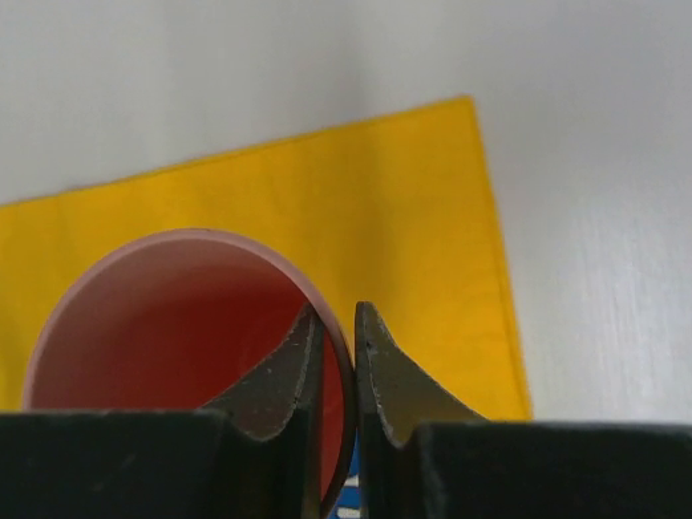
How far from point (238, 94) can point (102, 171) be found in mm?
107

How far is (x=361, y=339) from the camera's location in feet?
0.377

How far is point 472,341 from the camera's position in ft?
0.947

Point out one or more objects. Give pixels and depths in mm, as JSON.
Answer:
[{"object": "cup", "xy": [170, 332], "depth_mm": 163}]

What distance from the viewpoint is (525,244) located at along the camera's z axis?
0.903 feet

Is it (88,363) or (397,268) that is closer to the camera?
(88,363)

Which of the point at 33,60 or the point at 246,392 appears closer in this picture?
the point at 246,392

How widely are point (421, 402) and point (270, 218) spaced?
240mm

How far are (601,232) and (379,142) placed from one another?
0.126 meters

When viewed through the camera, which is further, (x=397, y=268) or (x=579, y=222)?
(x=397, y=268)

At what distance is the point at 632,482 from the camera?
32 mm

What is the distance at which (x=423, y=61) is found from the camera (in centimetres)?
27.6

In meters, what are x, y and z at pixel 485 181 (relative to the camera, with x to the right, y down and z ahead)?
(0.074, -0.042, 0.275)

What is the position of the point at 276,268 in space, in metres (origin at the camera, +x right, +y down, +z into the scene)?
(-0.022, 0.003, 0.164)

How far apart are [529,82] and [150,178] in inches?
9.06

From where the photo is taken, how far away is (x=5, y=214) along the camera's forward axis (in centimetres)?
36.0

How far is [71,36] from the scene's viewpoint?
1.079ft

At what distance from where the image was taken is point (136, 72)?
0.320 m
